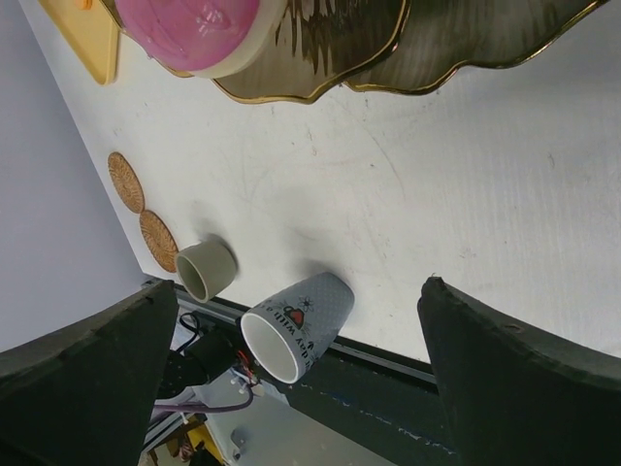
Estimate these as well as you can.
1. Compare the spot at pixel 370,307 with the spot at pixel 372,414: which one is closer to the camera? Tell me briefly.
The spot at pixel 370,307 sits closer.
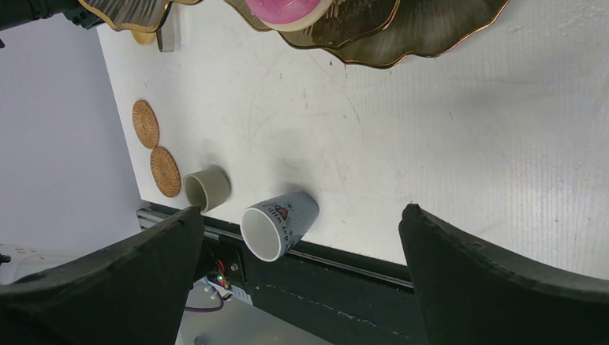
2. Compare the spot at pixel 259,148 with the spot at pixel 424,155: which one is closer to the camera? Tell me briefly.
The spot at pixel 424,155 sits closer.
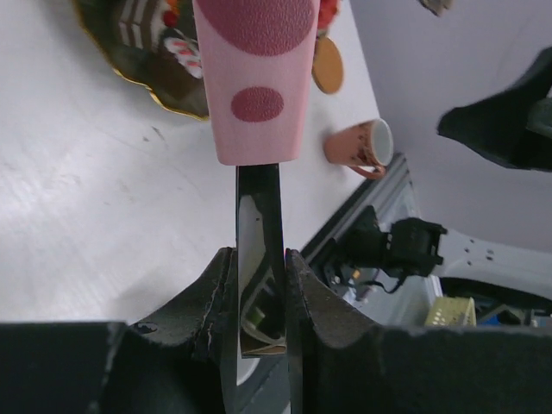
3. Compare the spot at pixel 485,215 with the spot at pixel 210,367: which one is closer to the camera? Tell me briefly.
The spot at pixel 210,367 sits closer.
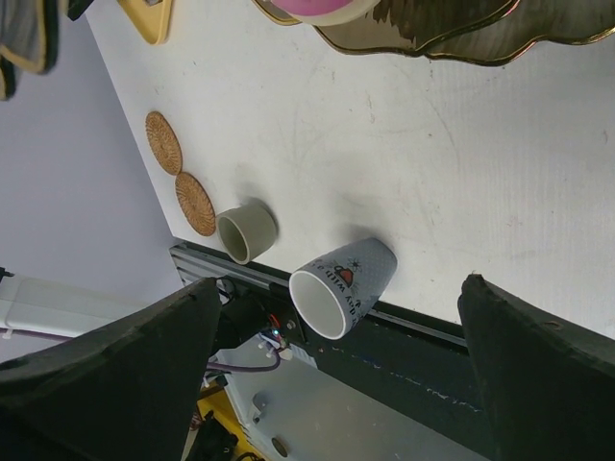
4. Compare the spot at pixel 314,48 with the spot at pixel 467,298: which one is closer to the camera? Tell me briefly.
The spot at pixel 467,298 sits closer.
